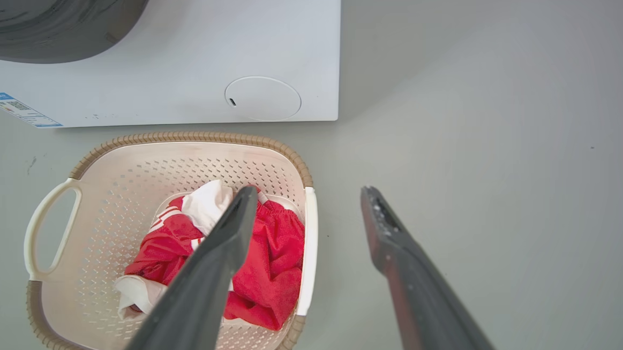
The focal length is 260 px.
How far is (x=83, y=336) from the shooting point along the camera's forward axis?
27.5cm

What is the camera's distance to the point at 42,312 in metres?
0.263

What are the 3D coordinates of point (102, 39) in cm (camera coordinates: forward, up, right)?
(24.0, 13.1, -20.1)

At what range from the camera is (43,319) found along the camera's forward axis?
0.852 ft

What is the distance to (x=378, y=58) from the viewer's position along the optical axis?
22.20 inches

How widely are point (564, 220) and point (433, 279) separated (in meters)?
0.510

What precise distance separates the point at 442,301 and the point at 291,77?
355mm

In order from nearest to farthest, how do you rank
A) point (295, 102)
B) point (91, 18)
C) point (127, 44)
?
point (91, 18), point (127, 44), point (295, 102)

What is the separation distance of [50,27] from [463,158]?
582 millimetres

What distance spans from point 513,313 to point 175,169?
53.2 centimetres

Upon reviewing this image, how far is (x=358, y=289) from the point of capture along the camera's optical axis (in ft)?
1.300

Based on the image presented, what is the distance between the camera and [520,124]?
48.5cm

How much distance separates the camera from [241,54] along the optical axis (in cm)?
32.8

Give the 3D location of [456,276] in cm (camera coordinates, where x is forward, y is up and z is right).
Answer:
(39.3, -15.2, 21.7)

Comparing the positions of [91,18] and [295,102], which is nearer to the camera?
[91,18]

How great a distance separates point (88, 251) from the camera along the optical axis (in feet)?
1.101

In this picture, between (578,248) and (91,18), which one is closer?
(91,18)

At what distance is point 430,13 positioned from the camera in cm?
60.1

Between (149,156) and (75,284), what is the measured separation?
187 millimetres

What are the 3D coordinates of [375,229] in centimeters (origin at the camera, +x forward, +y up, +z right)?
(8.9, -1.9, 2.1)

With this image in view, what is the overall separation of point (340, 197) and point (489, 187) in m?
0.250

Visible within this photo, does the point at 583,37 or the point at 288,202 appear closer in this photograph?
the point at 288,202

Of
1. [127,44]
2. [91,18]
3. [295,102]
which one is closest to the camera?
[91,18]
